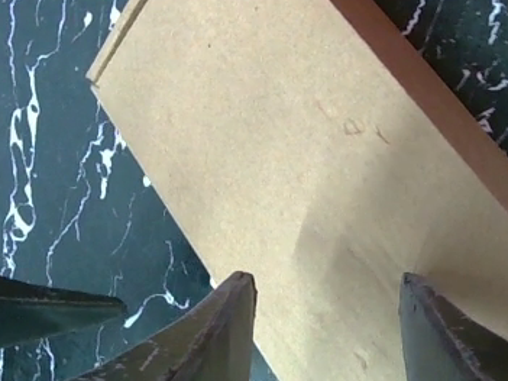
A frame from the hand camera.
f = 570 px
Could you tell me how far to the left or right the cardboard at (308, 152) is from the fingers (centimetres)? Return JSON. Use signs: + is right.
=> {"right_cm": -0.6}
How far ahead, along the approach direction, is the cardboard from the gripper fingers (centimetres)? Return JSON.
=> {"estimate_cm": 3.9}
